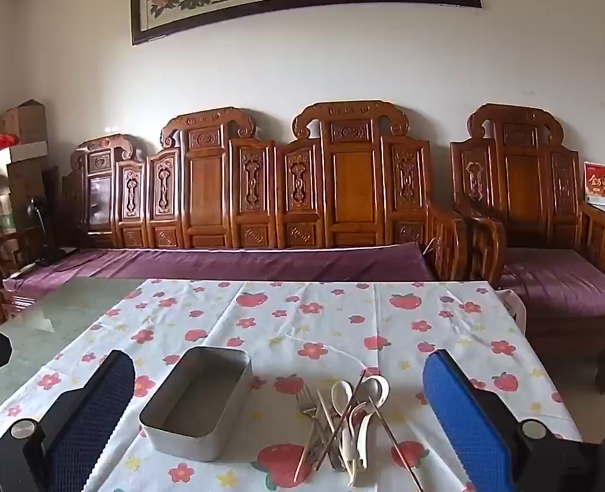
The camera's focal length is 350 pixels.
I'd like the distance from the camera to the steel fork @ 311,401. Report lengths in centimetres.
roughly 53.1 cm
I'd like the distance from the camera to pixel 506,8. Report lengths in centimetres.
roughly 121.9 cm
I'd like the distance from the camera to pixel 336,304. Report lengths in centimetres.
roughly 83.7 cm
